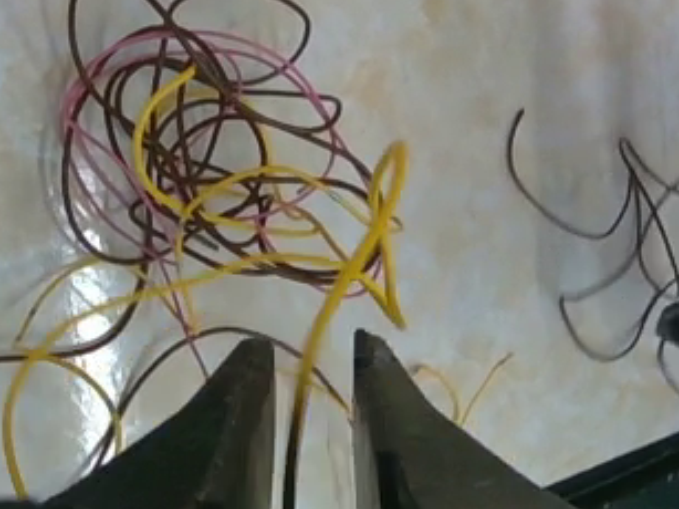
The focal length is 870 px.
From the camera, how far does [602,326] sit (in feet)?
1.371

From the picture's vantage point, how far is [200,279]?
0.917 ft

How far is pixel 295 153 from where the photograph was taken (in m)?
0.302

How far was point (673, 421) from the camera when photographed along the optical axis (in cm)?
45.9

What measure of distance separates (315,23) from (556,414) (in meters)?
0.208

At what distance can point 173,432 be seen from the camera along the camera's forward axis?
3.87 inches

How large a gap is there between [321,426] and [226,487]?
0.761ft

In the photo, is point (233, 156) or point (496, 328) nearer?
point (233, 156)

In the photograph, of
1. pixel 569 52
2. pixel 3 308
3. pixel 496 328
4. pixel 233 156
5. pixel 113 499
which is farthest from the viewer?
pixel 569 52

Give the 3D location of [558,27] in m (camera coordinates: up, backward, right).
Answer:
(0.103, -0.394, 0.099)

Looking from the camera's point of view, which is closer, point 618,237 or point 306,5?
point 306,5

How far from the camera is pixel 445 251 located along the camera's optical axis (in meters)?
0.350

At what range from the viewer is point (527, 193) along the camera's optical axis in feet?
1.251

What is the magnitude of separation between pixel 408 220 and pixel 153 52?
12.0 centimetres

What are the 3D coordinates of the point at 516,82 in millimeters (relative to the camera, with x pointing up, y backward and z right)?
(74, -376, 76)

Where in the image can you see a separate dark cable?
(646,189)

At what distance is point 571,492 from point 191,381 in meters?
0.212

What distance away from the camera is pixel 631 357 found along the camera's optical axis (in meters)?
0.433
